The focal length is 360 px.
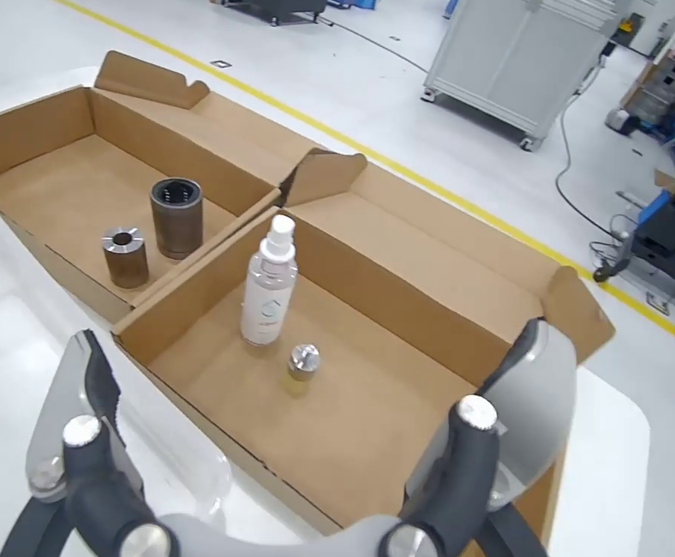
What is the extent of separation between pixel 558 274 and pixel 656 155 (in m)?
3.647

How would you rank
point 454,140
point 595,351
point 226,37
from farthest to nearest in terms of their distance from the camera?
point 226,37 > point 454,140 > point 595,351

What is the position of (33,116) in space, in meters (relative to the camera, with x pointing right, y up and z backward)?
(-0.375, 0.204, -0.398)

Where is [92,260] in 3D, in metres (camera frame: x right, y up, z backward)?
(-0.261, 0.022, -0.349)

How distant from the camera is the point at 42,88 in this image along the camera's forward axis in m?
0.533

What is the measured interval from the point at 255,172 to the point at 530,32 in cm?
276.0

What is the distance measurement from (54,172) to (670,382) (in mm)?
1899

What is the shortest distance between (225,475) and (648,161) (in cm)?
384.2

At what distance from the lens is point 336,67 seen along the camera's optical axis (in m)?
2.862

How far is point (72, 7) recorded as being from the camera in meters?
2.478

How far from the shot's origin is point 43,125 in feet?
1.358

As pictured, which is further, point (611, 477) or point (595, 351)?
point (611, 477)

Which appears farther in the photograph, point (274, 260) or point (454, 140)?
point (454, 140)

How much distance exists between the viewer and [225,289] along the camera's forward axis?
35.7 centimetres

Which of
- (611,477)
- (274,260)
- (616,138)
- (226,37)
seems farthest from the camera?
(616,138)

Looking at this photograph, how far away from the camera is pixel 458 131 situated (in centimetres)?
247.9

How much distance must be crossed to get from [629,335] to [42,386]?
1.825 m

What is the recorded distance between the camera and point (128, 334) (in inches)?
9.93

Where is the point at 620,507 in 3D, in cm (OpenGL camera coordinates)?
(27.1, -21.6, -33.3)

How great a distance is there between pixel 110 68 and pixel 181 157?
0.178 meters

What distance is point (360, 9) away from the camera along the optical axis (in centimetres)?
455.4

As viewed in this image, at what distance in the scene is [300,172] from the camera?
38.7cm

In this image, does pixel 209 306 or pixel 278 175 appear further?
pixel 278 175
